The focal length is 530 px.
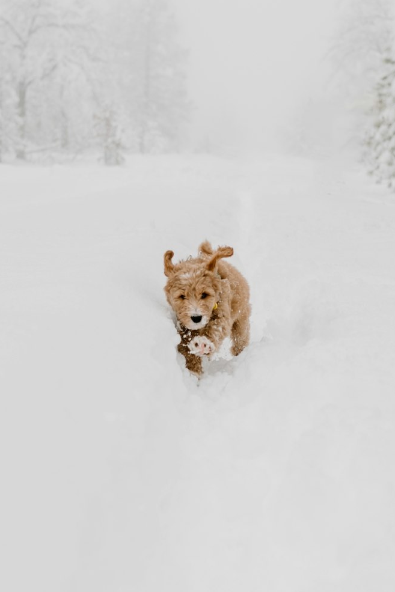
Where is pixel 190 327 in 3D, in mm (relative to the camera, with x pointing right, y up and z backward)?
(-53, -260, -4191)

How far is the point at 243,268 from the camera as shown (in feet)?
25.1

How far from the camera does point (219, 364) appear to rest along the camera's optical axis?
4.73 metres

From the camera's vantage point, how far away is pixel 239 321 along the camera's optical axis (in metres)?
4.83

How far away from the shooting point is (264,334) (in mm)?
5332

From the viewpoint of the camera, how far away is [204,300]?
13.7ft

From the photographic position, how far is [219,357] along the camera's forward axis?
493 centimetres

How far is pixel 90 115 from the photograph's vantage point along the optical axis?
3085cm

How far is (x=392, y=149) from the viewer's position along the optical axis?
14.0 meters

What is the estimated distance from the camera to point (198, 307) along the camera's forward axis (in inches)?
162

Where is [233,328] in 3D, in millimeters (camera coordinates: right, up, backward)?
(338, -308, -4873)
